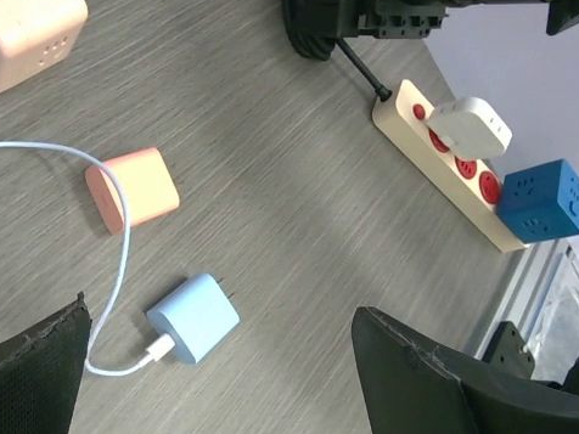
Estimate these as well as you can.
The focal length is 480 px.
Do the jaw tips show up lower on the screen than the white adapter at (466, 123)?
Yes.
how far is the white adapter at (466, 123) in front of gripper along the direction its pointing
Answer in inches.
11.1 in from the fingertips.
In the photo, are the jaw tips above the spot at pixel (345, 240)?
No.
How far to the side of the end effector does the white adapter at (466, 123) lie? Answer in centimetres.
That's 21.3 cm right.
